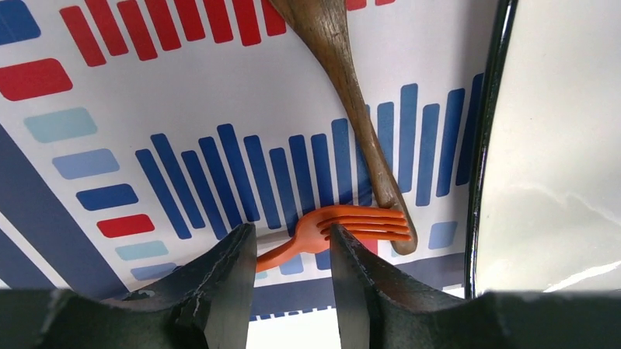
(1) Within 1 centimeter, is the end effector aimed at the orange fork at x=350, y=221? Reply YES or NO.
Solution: NO
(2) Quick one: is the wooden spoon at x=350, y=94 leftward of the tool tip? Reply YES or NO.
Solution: NO
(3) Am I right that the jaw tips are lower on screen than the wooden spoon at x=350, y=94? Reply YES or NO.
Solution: YES.
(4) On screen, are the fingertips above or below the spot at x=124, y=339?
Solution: The fingertips appear above the spot at x=124, y=339 in the camera image.
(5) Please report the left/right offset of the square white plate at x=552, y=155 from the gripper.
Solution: Approximately 9.6 centimeters to the right.
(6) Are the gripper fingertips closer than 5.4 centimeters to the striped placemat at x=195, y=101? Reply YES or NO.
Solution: NO
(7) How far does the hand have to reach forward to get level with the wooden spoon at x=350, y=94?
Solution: Something like 1.5 centimeters.
